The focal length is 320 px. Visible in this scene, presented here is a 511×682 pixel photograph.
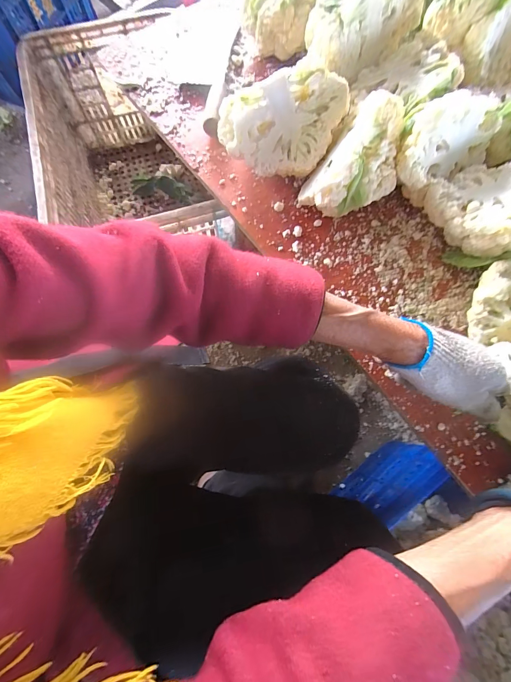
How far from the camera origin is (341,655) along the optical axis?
197 mm

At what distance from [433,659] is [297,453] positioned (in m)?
0.174

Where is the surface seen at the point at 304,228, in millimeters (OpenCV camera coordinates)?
(67, -153, 429)

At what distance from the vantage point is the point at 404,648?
0.200 m

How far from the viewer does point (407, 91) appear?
0.401 m

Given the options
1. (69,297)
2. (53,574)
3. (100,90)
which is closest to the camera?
(69,297)

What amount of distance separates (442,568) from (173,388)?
11.03 inches

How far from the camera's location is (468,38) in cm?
40.7

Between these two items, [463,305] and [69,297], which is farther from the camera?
[463,305]

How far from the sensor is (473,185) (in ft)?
1.253

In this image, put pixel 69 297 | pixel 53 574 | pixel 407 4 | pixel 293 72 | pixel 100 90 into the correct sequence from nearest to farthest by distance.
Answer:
pixel 69 297
pixel 53 574
pixel 293 72
pixel 407 4
pixel 100 90

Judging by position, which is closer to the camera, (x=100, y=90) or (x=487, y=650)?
(x=487, y=650)

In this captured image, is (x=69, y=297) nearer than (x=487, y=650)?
Yes

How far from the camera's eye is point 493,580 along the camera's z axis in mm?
232

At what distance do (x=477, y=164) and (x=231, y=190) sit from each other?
0.321 m

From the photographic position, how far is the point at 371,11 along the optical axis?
40.0 cm

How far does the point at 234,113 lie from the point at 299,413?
375 millimetres

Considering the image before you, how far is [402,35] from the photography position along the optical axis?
0.448 m

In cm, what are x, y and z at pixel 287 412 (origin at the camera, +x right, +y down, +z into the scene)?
(3.5, 7.7, 34.4)

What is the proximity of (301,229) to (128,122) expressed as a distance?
0.740 meters

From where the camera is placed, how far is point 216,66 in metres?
0.628

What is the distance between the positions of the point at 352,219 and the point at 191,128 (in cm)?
28.0

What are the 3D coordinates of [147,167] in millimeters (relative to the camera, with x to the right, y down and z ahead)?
(-307, -492, 898)
